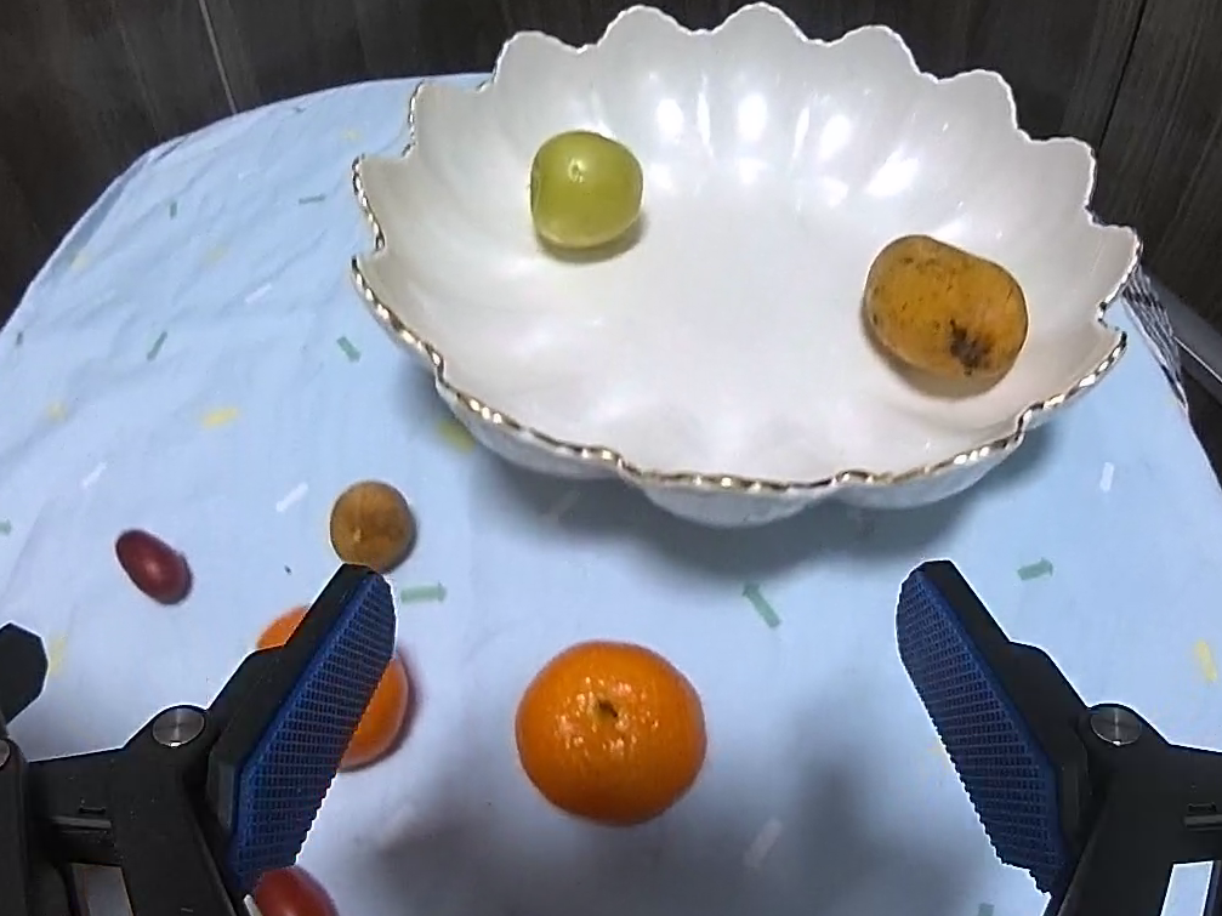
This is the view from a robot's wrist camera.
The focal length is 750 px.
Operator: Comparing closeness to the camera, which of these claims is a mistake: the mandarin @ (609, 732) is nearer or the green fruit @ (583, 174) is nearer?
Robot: The green fruit is nearer
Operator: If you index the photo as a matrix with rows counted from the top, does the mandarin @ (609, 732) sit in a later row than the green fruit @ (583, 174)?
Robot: Yes
